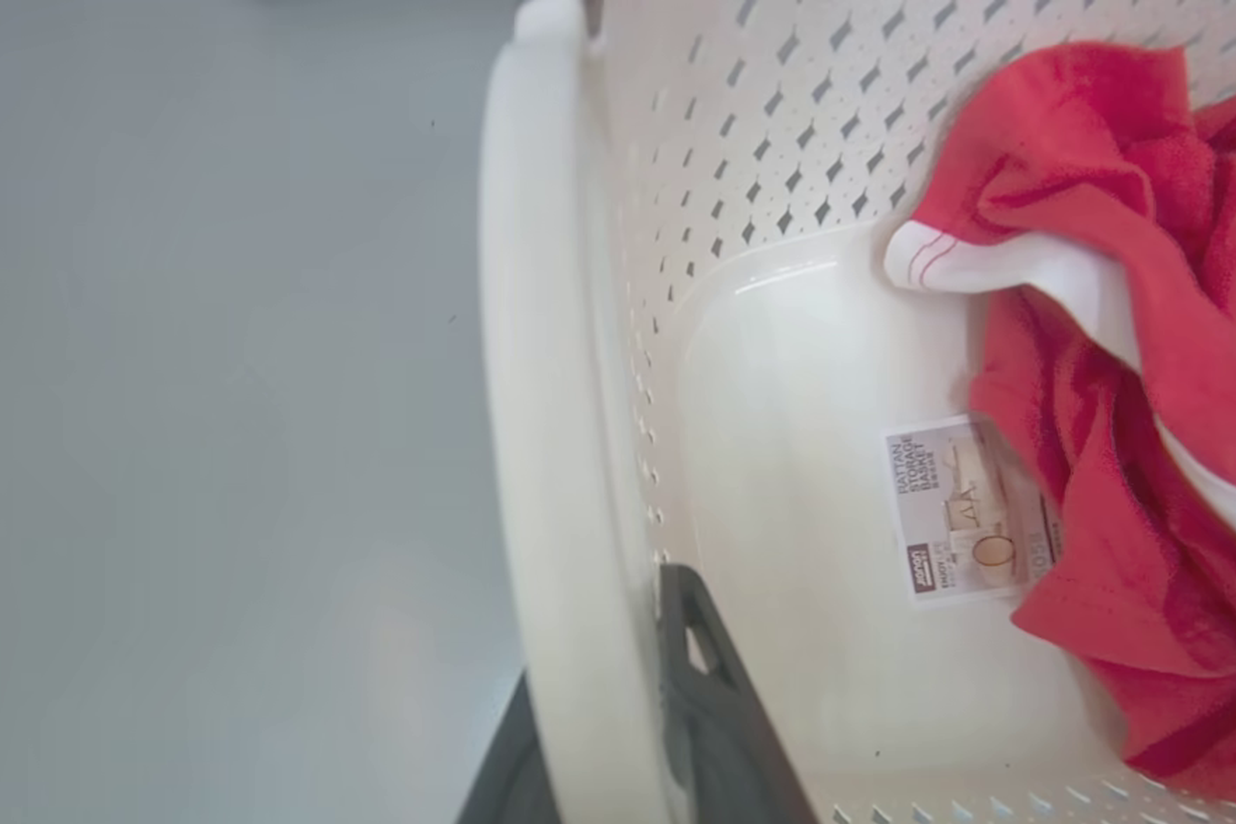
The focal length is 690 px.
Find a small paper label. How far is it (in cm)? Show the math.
Location: (976, 520)
Endpoints: (961, 416), (988, 595)
Size in the image = √((988 - 961)² + (595 - 416)²) = 181 px
Real size ≈ 5.8 cm
Distance from the camera = focal length × real size / size in the image = 690 × 5.8 / 181 = 22.1 cm
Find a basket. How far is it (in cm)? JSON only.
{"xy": [713, 131], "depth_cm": 16.3}
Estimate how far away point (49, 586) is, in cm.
22.6
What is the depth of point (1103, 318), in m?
0.17
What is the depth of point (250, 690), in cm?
22.4
